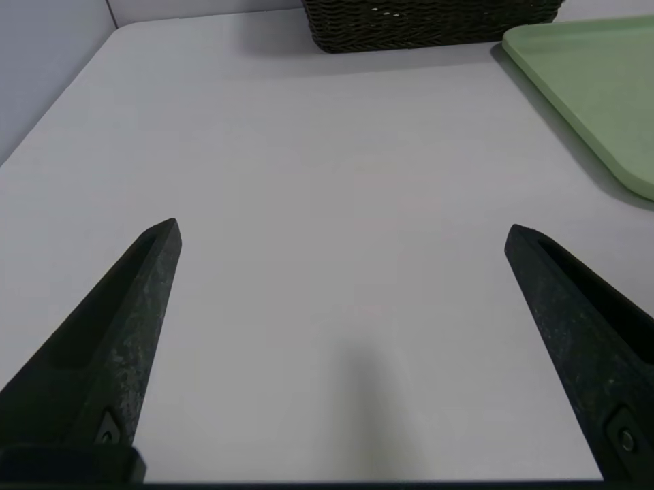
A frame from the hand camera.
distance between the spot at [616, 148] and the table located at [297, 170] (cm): 21.2
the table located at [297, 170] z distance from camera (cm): 30.3
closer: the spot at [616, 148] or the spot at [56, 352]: spot at [56, 352]
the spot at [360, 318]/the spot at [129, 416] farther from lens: spot at [360, 318]
